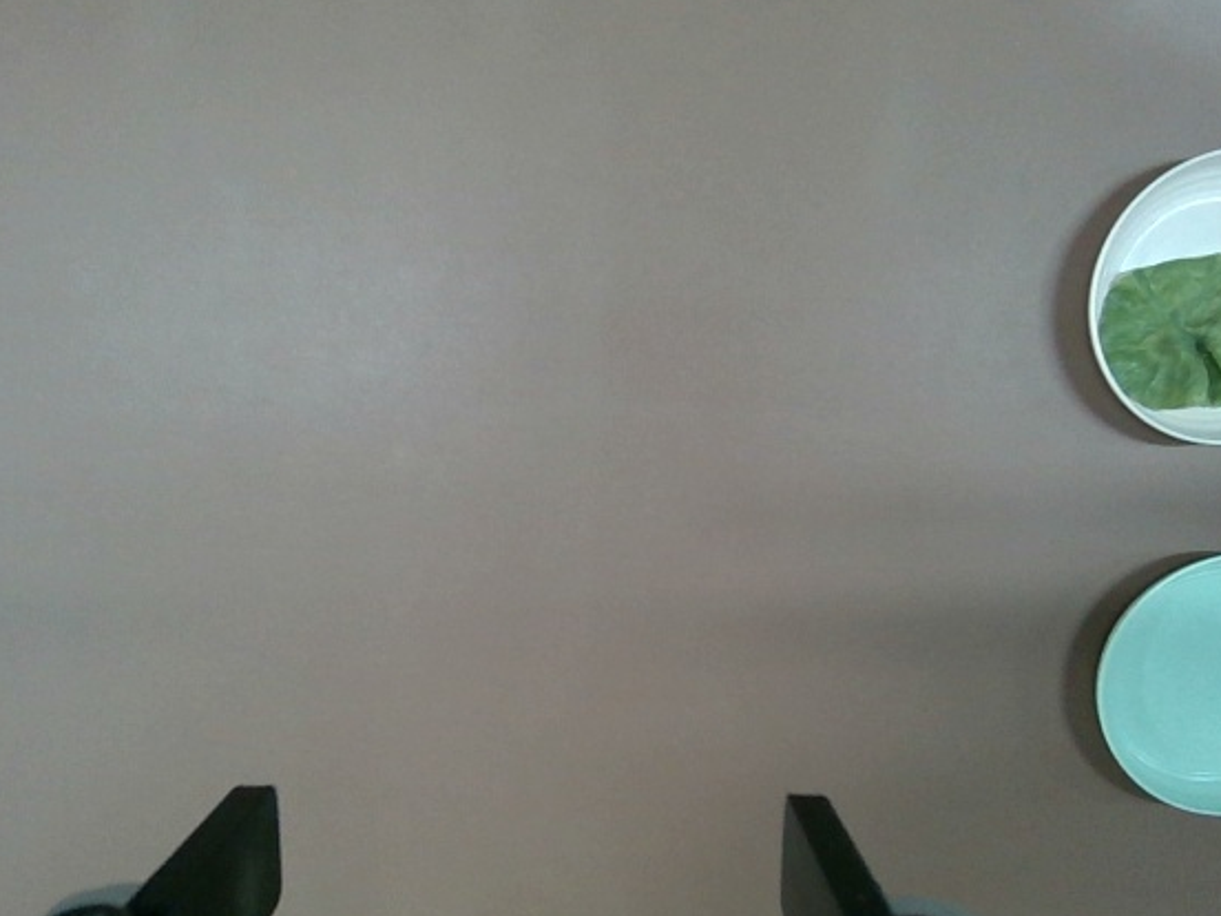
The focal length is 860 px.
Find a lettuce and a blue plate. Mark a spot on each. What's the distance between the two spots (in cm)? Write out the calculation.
Lettuce: at (1182, 319), depth ≈ 59.2 cm
Blue plate: at (1191, 684), depth ≈ 63.5 cm
Gap across the image ≈ 26.6 cm
Depth gap = 63.5 - 59.2 = 4.3 cm
Total distance = sqrt(gap across the image^2 + depth gap^2) = sqrt(26.6^2 + 4.3^2) = 26.9 cm
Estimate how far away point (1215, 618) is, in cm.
62.7
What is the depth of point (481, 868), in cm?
67.5
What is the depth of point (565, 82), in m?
0.595
